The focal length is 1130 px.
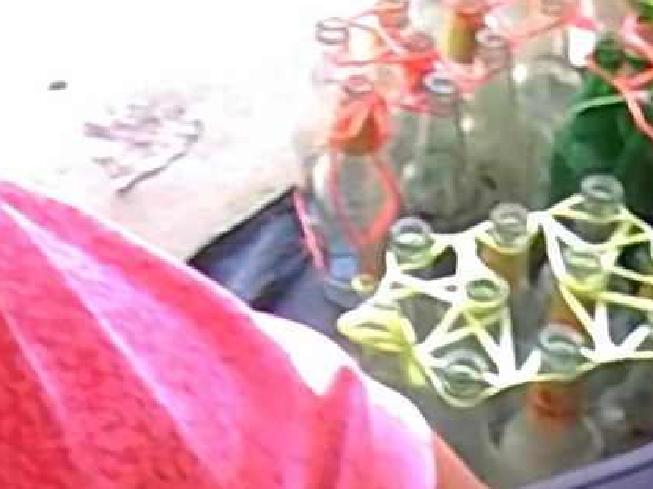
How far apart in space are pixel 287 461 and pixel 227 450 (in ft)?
0.058

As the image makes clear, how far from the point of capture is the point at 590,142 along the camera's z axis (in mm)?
931

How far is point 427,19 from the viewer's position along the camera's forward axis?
989 millimetres

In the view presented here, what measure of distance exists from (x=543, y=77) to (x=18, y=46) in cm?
54.2

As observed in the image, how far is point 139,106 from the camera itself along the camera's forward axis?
1.282 metres

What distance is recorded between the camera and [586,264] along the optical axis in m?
0.732

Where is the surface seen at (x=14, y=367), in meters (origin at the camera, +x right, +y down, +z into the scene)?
(-0.056, 0.022, 0.214)

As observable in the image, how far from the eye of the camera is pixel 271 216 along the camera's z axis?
1098 mm

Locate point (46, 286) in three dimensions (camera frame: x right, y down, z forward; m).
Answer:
(-0.056, 0.009, 0.234)

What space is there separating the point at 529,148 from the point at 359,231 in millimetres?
166

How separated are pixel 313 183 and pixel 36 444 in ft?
2.618

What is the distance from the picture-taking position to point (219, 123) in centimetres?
123.5

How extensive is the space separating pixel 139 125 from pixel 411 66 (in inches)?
17.79

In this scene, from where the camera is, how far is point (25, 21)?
1.169 meters

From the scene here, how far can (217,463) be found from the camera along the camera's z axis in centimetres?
25.0

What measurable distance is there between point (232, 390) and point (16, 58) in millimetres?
1033

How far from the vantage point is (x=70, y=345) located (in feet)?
0.761

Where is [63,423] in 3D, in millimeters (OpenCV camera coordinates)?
(-49, 34, 221)
